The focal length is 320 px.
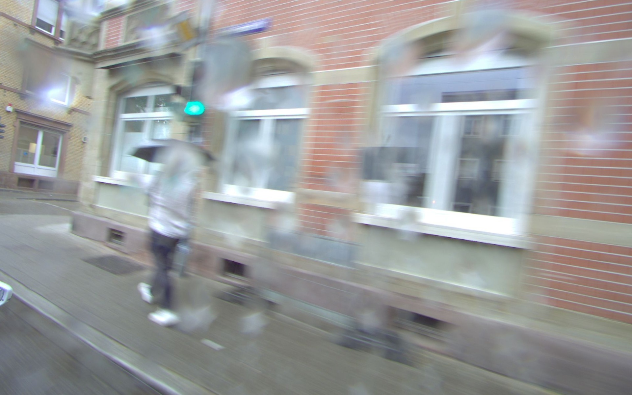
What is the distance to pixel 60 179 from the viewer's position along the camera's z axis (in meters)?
18.7

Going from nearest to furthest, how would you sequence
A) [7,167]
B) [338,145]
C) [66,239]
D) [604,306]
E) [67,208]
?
[604,306], [338,145], [66,239], [67,208], [7,167]

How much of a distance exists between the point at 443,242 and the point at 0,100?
21846mm

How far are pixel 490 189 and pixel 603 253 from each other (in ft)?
3.59

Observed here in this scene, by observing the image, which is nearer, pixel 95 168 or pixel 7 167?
pixel 95 168

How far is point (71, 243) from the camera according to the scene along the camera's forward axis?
6.35m

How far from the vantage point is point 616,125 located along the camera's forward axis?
2.82m

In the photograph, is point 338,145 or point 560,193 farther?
point 338,145

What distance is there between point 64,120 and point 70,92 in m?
1.64

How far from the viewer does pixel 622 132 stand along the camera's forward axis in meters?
2.79

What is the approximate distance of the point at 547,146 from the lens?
3030 mm

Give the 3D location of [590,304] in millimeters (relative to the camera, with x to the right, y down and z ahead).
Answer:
(2351, 817, 2800)

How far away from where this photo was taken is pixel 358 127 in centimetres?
402

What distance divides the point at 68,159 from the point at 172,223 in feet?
67.2

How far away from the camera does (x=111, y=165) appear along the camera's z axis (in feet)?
23.1

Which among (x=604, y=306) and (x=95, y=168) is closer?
(x=604, y=306)

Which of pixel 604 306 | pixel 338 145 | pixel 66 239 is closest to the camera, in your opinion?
pixel 604 306

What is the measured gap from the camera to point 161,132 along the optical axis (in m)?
6.49

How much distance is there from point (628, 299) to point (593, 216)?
689 millimetres

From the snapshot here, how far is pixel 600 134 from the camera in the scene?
2.85 m

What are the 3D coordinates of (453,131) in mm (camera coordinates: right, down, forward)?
(1542, -821, 3684)

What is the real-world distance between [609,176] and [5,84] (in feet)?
75.9

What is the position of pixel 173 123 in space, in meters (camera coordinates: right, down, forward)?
(-2.50, -1.39, 5.66)
